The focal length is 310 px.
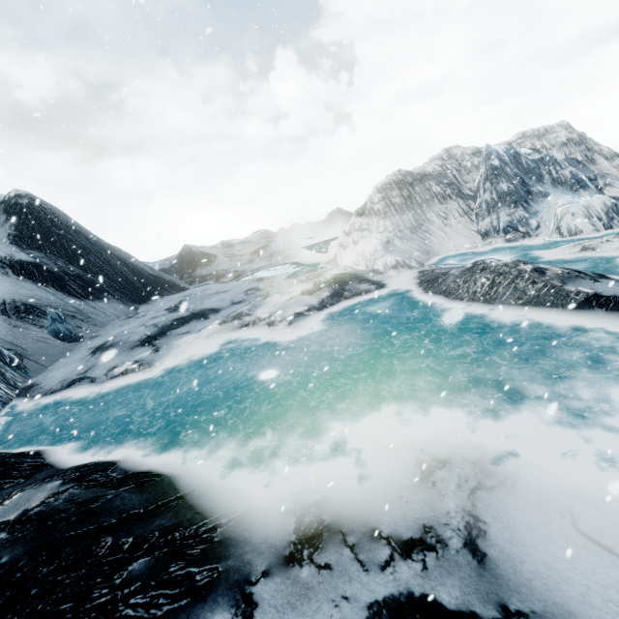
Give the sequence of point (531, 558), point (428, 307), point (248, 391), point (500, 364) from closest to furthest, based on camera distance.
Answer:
point (531, 558) < point (500, 364) < point (248, 391) < point (428, 307)

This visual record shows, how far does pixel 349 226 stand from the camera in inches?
816

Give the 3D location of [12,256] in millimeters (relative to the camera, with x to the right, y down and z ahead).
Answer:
(-18888, -3348, 19656)

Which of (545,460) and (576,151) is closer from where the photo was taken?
(545,460)

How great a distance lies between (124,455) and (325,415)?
4.59 m

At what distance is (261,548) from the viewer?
3988mm

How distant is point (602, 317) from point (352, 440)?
262 inches

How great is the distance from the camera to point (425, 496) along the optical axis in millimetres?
4180

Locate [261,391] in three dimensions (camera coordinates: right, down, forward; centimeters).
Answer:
(-132, 225, 852)

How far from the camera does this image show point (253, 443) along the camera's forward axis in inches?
255

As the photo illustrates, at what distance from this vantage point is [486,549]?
11.1ft

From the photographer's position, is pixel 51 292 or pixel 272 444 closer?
pixel 272 444

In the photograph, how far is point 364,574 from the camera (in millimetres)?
3361

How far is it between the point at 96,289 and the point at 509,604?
25.5 meters

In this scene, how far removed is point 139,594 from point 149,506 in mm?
1709

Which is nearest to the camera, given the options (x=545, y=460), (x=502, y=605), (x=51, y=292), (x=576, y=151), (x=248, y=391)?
(x=502, y=605)

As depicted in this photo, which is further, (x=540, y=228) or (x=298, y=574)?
(x=540, y=228)

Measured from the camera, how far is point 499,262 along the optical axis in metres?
10.4

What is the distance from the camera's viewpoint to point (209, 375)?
10.3 metres

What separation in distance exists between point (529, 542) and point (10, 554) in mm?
6411

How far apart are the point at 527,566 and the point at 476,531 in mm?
512

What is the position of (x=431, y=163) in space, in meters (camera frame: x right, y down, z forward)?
(9.18, -10.92, 23.22)

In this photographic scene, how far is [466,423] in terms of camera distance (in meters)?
5.45
